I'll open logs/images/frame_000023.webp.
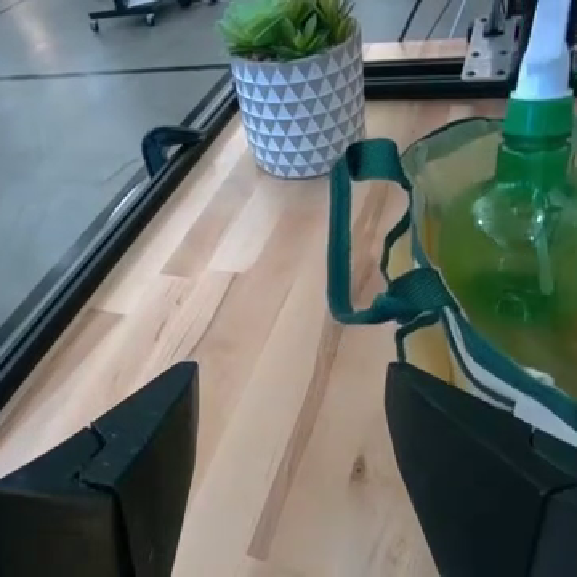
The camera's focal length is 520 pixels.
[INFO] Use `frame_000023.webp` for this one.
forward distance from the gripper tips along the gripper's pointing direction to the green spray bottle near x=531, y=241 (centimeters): 16.4
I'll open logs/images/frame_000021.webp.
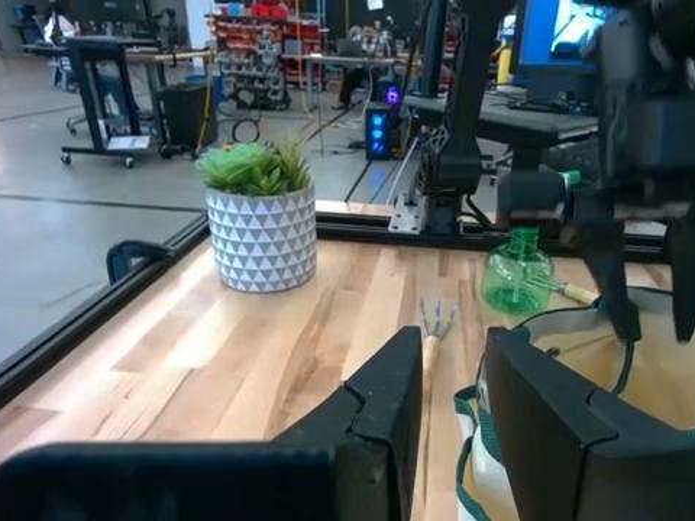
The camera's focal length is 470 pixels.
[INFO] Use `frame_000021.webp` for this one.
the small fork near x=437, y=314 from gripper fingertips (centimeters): 45.0
